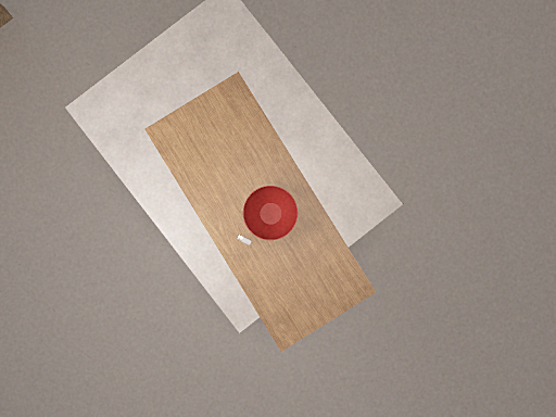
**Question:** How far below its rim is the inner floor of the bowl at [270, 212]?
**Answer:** About 6.3 cm

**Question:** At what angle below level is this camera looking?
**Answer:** About 88 deg

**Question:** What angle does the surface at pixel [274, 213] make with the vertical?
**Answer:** About 89 deg

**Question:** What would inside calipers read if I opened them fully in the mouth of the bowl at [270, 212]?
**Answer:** About 12.4 cm

